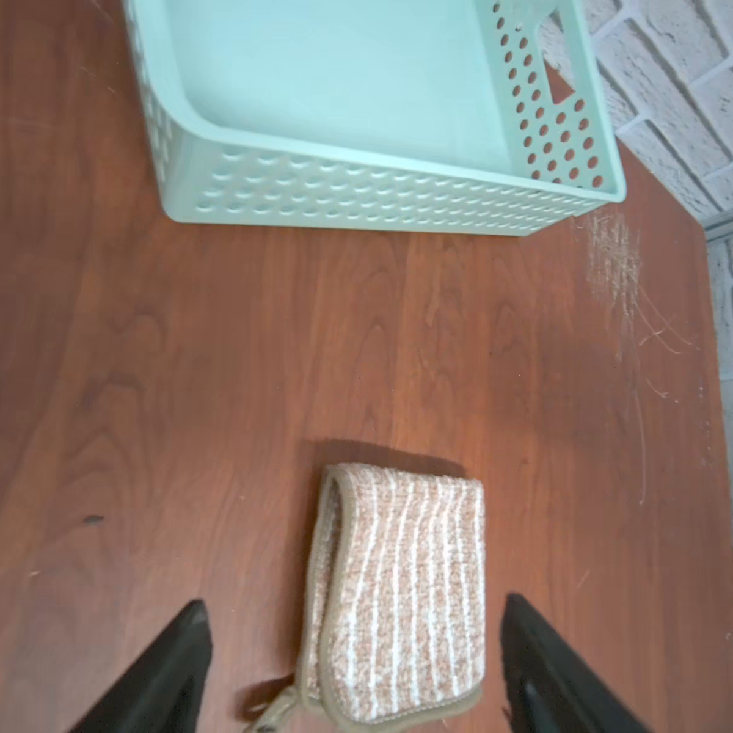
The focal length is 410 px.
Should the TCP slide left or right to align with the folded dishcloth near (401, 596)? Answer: Easy: right.
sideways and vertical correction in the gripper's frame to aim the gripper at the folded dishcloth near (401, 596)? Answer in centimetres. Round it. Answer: It's 2 cm right and 12 cm down.
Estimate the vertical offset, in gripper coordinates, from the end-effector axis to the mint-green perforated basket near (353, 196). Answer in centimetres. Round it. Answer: It's 7 cm up in the gripper's frame.
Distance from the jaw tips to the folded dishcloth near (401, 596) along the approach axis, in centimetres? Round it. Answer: 9 cm forward.
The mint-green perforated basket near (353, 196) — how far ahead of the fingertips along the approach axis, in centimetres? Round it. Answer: Around 17 cm to go.
